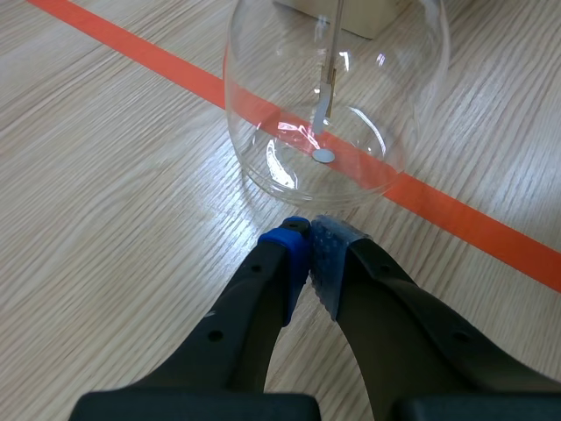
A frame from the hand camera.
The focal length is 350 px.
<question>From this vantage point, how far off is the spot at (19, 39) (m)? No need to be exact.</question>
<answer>That's 0.25 m.</answer>
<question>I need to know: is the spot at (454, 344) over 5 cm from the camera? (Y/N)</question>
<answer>Y</answer>
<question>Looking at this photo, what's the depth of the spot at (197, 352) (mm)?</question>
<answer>74 mm or so.</answer>
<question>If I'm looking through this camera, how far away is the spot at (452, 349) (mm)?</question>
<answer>Close to 74 mm.</answer>
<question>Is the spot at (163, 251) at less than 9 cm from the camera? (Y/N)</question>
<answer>N</answer>
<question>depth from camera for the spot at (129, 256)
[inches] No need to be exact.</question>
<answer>Depth: 6 in.</answer>
